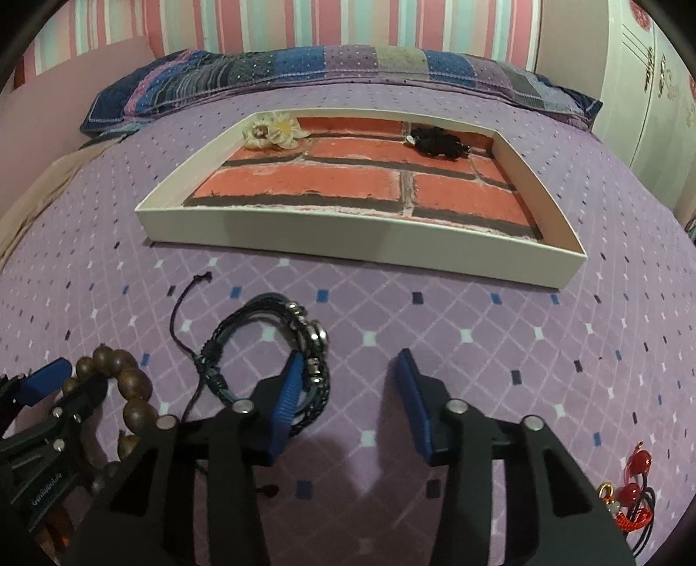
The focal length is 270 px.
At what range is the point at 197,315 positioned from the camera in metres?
0.141

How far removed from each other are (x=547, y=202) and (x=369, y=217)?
0.536ft

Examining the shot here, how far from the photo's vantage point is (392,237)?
5.78 inches

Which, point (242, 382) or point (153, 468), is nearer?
point (153, 468)

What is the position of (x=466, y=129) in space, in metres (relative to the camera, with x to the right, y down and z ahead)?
(0.153, -0.203, 0.280)

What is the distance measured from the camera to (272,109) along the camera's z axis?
45.5cm

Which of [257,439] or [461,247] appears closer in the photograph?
[257,439]

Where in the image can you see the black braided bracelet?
(279,344)

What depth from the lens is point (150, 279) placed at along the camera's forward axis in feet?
0.525

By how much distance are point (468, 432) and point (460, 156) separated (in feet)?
0.999

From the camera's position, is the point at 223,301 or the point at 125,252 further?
the point at 125,252

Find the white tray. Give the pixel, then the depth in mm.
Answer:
[348, 231], 149 mm

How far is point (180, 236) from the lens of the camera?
0.568 ft

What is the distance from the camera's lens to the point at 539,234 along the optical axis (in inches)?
7.21

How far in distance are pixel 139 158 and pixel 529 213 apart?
2.033 feet

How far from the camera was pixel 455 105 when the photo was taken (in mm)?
507

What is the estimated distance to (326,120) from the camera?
306mm

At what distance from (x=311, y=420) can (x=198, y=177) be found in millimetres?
252

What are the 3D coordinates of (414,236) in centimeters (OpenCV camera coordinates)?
(3.6, -2.7, 14.3)
